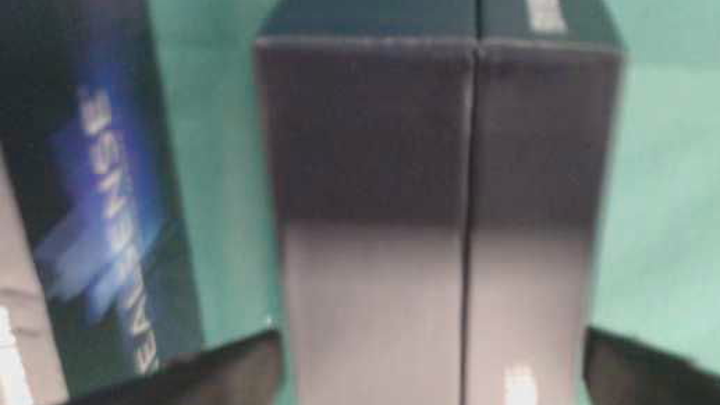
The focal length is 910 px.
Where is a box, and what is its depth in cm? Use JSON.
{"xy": [437, 106], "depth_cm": 11.6}
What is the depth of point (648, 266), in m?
0.269
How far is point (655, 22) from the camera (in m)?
0.234
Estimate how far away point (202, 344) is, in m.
0.285
